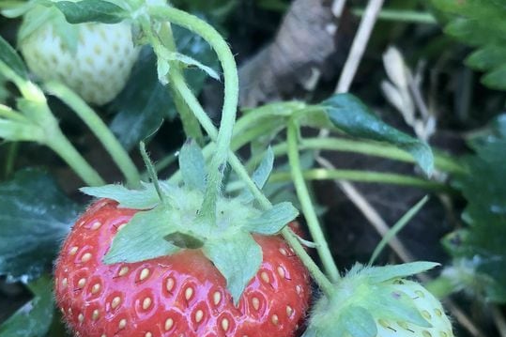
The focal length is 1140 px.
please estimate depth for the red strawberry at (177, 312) 15.1 centimetres, roughly.
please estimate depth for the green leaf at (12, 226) 18.4 centimetres, roughly.
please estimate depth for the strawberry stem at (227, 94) 15.0 centimetres, roughly.
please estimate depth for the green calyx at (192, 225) 15.0 centimetres, roughly.
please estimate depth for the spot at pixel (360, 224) 21.6 centimetres, roughly.
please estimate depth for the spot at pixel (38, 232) 18.6 centimetres, roughly.
